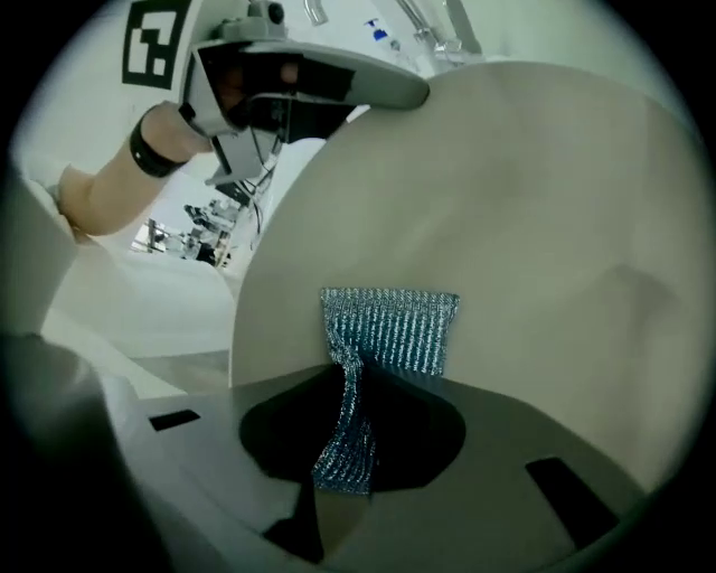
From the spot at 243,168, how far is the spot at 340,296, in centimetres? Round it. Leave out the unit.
13

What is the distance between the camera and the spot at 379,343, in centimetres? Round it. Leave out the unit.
11

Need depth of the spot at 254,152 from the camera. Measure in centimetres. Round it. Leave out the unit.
10

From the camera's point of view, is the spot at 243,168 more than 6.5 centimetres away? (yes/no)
yes

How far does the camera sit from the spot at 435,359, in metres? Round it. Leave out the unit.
0.11

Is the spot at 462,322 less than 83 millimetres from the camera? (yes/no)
no

